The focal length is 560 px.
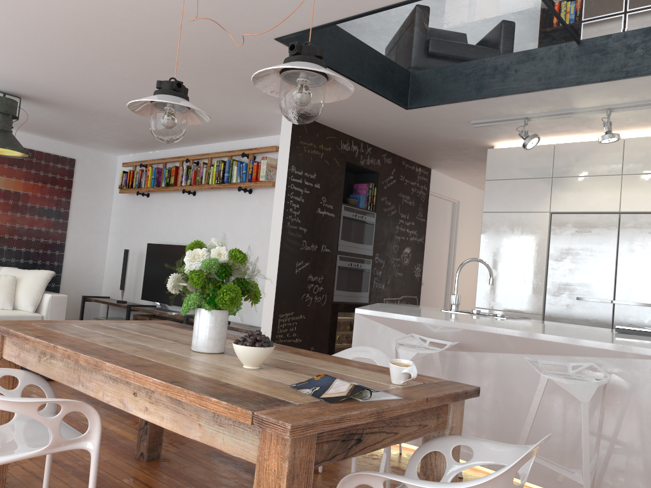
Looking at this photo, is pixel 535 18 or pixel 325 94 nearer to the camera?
pixel 325 94

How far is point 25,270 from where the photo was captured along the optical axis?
6.27 meters

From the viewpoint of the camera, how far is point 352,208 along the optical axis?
18.8ft

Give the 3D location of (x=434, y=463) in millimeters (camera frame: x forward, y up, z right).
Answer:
(1917, -747, 371)

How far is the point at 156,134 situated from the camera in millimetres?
2524

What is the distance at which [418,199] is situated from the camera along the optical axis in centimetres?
671

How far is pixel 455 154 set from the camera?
6.05m

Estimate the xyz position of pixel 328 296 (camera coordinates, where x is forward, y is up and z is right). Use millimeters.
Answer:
(5511, -513, 28)

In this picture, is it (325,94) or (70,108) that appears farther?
(70,108)

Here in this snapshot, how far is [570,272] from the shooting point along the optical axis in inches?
191

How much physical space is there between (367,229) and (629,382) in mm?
3443

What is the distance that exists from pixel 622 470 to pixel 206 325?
2153mm

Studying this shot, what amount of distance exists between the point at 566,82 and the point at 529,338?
5.99ft

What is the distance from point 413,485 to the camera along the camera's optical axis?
136 cm

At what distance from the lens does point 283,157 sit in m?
5.08

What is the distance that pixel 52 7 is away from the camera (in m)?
3.35

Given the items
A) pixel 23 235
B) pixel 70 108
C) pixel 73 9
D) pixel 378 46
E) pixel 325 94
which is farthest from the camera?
pixel 23 235

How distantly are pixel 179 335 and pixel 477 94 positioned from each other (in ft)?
9.46

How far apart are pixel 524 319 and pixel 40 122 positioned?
18.4 ft

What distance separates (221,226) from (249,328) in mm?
1408

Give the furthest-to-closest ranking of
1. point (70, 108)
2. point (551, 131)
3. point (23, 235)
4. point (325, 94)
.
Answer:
point (23, 235) → point (70, 108) → point (551, 131) → point (325, 94)

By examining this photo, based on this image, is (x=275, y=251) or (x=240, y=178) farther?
(x=240, y=178)

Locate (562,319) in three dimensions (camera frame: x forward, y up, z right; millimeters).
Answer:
(4847, -648, 2036)
